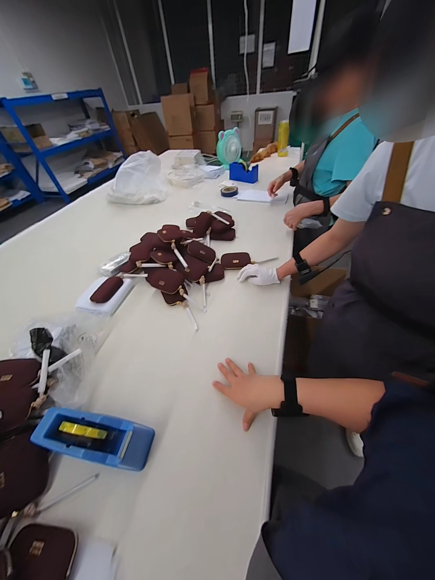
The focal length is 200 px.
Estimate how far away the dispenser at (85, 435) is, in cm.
38.7
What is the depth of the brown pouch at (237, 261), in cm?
78.9
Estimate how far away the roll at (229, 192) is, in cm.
126.7
